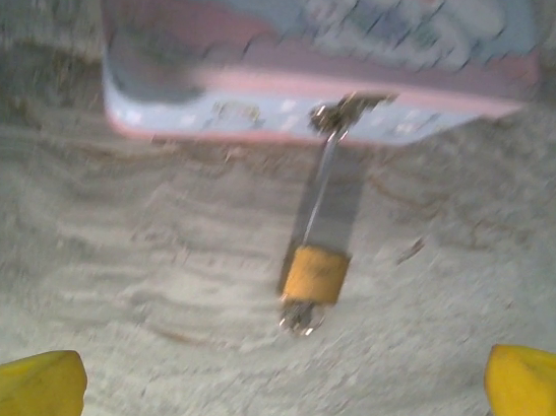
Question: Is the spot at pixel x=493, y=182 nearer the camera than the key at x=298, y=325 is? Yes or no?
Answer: no

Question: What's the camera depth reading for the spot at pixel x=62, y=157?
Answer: about 155 millimetres

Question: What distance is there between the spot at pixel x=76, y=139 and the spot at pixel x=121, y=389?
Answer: about 101 millimetres

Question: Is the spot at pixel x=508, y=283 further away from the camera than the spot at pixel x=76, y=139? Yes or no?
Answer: yes

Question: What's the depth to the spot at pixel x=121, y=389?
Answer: about 153 millimetres

